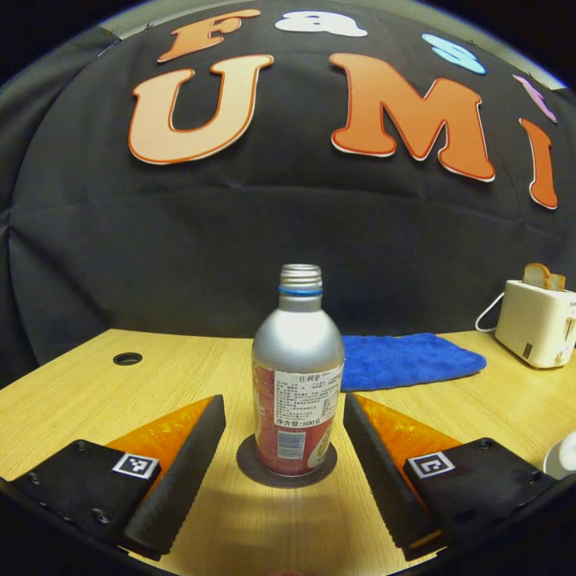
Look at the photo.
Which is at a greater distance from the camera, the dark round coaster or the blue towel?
blue towel
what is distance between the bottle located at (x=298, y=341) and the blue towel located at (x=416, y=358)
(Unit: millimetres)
307
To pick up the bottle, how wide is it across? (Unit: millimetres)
52
